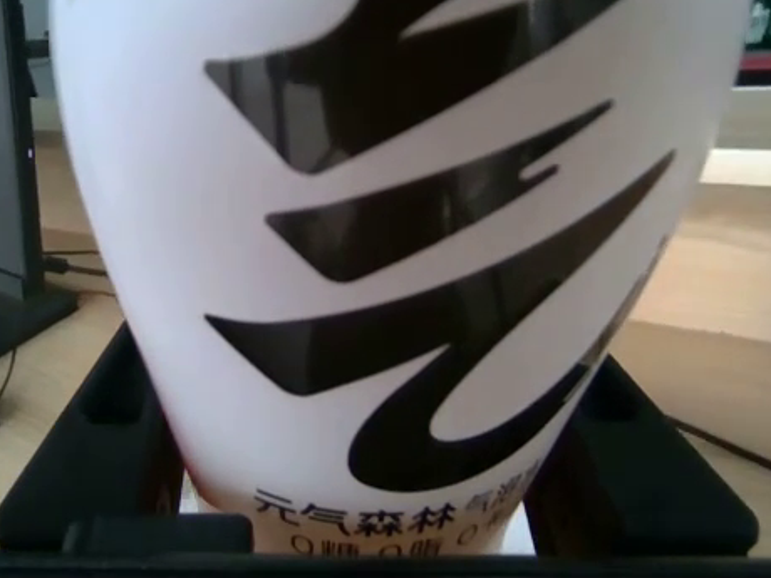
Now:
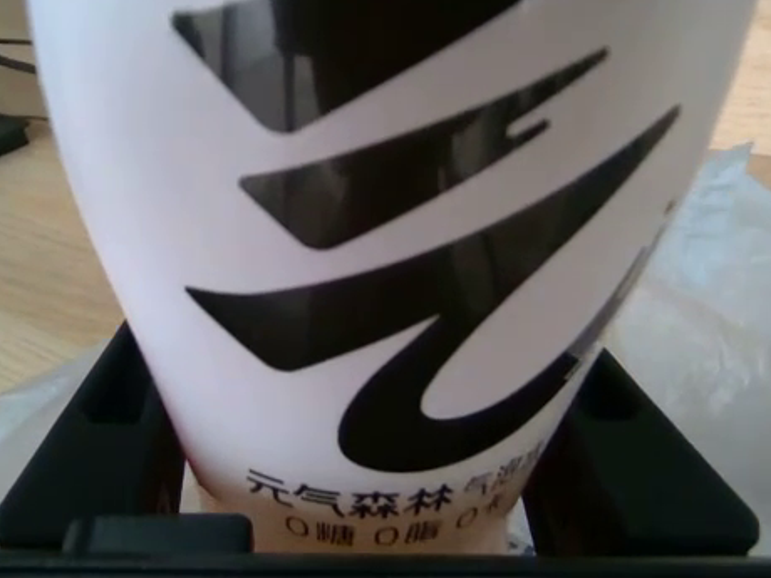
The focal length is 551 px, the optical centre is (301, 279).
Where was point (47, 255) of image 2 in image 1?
hidden
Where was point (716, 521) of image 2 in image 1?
on the gripper
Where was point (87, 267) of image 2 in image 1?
hidden
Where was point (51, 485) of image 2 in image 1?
on the gripper
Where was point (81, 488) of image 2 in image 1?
on the gripper
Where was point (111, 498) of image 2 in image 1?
on the gripper
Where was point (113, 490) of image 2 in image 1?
on the gripper
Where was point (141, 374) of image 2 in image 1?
on the gripper
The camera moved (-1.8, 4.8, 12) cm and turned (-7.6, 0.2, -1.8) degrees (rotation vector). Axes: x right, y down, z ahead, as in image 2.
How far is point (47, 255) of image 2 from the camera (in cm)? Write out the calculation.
Same point in image 1: hidden, so can't triangulate
Depth: about 26.1 cm
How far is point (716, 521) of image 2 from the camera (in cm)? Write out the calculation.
Same point in image 1: it moves with the camera, so can't triangulate
Depth: about 6.7 cm
